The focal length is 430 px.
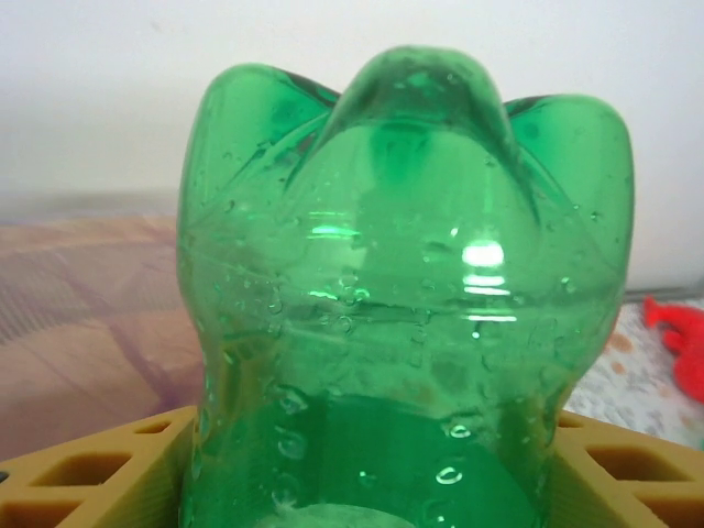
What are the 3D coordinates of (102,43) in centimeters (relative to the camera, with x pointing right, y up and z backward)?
(-21.2, 19.2, -37.2)

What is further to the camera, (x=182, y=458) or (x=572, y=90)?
(x=572, y=90)

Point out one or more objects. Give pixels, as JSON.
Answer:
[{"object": "green bottle", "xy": [402, 275]}]

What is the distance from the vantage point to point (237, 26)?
0.380m

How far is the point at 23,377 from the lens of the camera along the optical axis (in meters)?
0.365

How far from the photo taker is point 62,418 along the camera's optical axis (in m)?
0.421

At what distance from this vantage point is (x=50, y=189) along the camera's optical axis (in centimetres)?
46.5

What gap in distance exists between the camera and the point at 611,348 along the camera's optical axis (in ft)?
2.225

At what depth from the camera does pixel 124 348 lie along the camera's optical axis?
15.63 inches

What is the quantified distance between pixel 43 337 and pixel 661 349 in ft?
2.729

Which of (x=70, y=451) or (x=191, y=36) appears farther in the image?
(x=191, y=36)

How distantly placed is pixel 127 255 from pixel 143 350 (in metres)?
0.119

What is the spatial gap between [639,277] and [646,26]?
50.5cm

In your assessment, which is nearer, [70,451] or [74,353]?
[70,451]

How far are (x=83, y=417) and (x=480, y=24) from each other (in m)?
0.556

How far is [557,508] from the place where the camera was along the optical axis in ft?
0.227

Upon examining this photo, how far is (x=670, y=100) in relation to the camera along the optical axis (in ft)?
1.703

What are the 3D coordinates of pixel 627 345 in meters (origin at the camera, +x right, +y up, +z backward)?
(0.447, -0.130, -0.684)
